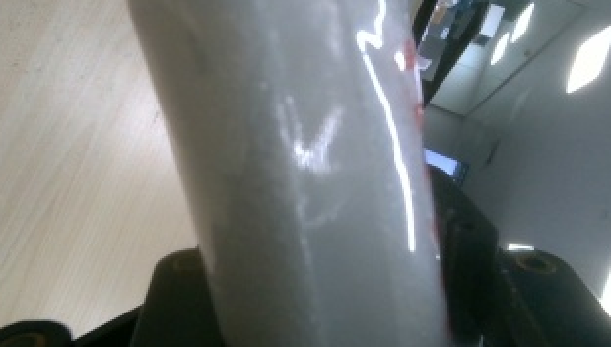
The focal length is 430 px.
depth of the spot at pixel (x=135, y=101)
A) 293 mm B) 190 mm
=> A
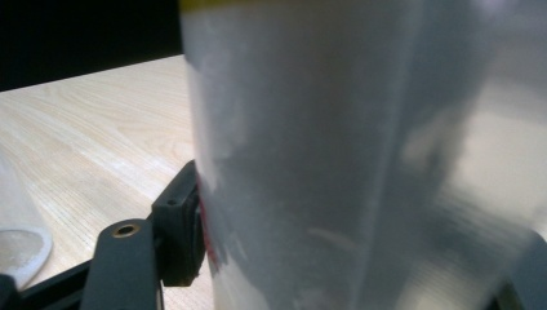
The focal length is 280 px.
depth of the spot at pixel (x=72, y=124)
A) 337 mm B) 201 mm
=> A
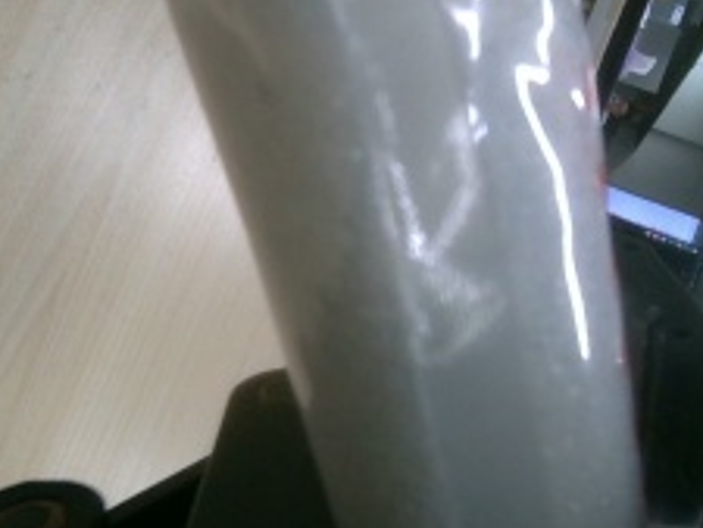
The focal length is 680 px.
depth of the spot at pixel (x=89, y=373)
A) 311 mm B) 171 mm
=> A
